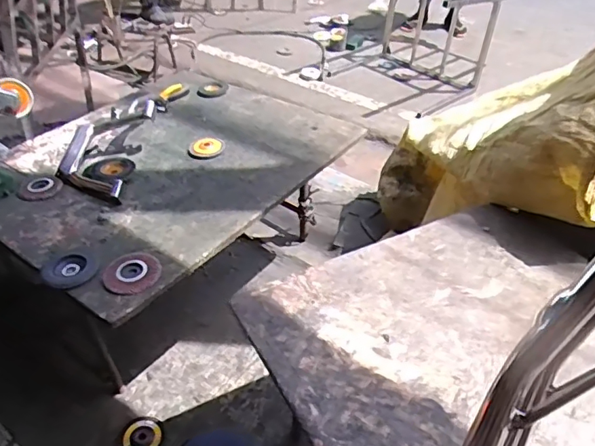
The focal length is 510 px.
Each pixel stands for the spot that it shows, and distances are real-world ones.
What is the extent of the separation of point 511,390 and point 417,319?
446mm

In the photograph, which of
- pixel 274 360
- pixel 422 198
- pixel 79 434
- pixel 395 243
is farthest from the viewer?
pixel 422 198

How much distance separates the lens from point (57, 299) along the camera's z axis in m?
1.325

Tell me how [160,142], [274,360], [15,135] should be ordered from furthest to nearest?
[15,135] > [160,142] > [274,360]

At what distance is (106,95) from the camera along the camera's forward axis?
2.004 m

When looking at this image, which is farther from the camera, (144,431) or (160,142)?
(160,142)

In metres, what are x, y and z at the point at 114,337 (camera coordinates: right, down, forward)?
(-0.428, 0.270, 1.176)

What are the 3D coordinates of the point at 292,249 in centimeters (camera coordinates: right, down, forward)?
(-1.4, 7.6, 148.3)

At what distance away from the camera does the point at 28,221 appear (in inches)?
38.09

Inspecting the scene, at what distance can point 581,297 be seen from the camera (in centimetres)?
34.4

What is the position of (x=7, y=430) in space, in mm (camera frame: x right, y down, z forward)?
(-567, 407, 972)

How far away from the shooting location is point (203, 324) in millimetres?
1280

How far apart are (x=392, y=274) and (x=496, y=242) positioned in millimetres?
219

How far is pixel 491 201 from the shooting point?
3.357 ft

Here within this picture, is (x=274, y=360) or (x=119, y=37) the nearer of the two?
(x=274, y=360)

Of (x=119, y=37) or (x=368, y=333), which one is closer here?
(x=368, y=333)

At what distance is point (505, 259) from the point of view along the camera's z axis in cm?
88.8

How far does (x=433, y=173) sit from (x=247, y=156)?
0.530 m

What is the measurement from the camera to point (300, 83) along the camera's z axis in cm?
270.1

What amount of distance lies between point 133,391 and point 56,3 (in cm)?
119.8

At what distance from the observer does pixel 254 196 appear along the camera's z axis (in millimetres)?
996

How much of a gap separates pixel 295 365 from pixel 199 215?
40.2cm

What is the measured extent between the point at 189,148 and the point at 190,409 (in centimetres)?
58.2
